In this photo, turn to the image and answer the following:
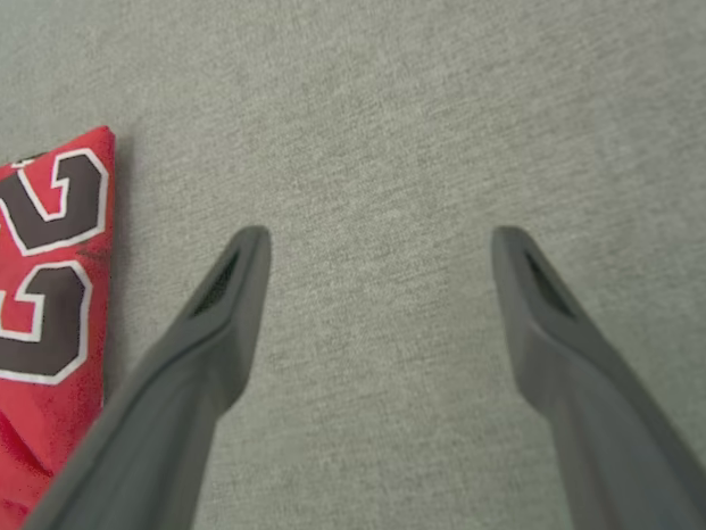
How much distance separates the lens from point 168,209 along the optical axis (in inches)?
8.52

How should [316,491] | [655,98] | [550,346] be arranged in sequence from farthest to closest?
[316,491]
[655,98]
[550,346]

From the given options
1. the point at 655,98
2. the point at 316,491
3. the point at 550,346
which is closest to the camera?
the point at 550,346

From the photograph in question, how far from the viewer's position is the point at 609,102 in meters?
0.152

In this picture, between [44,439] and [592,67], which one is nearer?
[592,67]

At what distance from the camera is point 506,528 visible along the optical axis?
153 millimetres

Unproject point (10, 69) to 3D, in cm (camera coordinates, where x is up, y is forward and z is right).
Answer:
(10.7, 29.8, -18.7)

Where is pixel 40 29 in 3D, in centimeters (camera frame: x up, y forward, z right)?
(12.9, 29.6, -17.2)

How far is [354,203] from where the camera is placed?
18.2cm

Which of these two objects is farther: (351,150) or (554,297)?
(351,150)

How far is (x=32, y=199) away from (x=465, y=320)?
0.177 m

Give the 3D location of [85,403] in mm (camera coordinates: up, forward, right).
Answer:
(-49, 205, -95)

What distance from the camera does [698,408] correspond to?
13.6cm

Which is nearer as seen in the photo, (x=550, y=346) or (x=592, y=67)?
(x=550, y=346)

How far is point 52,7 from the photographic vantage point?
0.297 meters

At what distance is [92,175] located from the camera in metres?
0.218

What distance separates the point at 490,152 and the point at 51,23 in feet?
0.850

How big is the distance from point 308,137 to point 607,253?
105 millimetres

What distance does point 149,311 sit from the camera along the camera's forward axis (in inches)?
8.38

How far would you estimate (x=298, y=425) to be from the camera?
0.600 feet

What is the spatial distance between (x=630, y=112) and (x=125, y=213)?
0.188 meters

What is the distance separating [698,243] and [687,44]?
0.185 ft

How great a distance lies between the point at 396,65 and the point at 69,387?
15.9cm
